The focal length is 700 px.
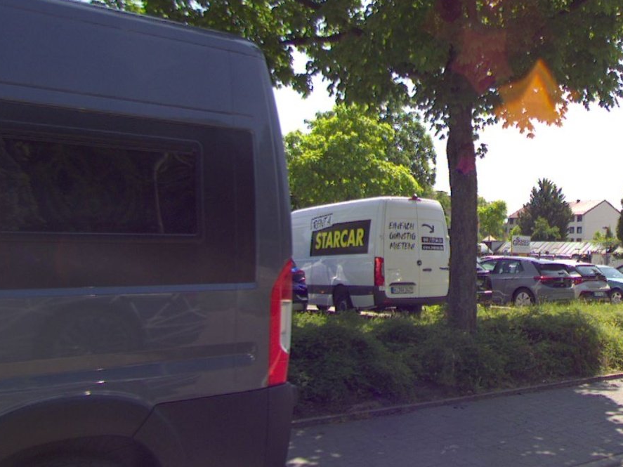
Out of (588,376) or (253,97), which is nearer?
(253,97)

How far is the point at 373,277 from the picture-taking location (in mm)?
14329

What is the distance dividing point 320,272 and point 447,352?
8917 millimetres

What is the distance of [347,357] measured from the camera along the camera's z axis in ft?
22.4

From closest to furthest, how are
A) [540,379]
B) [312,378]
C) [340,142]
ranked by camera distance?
[312,378] < [540,379] < [340,142]

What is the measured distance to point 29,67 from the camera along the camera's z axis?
286 cm

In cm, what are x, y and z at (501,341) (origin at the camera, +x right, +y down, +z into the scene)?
(234, 128, 830)

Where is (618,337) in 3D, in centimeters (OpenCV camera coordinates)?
(415, 135, 884)

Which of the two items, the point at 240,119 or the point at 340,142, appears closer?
the point at 240,119

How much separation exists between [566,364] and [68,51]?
7.01 metres

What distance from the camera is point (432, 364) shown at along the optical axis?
295 inches

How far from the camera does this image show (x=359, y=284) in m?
14.9

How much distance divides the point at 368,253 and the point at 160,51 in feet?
37.9

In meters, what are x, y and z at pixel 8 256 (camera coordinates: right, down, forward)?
(-1.07, 0.09, 2.79)

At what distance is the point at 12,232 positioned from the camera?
2.72 m

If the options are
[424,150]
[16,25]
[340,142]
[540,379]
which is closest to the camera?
[16,25]

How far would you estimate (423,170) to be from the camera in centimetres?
4903

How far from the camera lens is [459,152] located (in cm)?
850

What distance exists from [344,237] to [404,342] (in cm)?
738

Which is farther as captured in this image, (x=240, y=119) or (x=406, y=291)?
(x=406, y=291)

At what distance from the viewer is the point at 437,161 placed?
4834 cm

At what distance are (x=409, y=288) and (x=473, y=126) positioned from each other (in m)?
6.07

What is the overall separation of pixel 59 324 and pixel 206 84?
1135 millimetres
